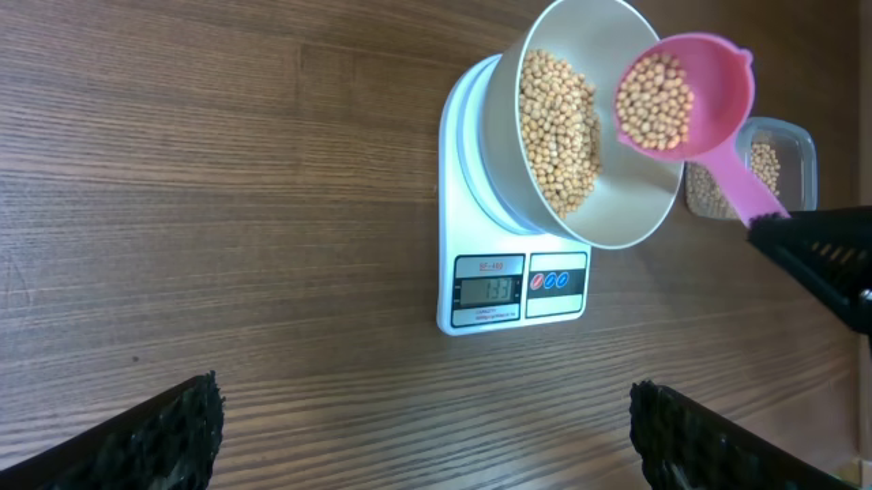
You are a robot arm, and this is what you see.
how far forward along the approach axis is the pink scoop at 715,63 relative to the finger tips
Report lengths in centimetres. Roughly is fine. Roughly 19 centimetres
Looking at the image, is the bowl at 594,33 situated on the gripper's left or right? Right
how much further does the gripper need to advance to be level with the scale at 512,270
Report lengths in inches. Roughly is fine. Roughly 9 inches
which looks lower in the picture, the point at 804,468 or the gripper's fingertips The point at 804,468
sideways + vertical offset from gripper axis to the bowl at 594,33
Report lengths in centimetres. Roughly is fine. Right 11 centimetres / up 7 centimetres
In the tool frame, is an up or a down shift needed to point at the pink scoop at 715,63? Up
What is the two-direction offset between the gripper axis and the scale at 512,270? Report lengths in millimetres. Right 60 millimetres / down 99 millimetres
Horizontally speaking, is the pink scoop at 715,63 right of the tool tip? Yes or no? Yes
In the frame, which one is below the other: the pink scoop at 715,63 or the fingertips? The fingertips
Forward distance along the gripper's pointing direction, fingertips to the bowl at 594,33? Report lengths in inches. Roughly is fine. Roughly 11 inches
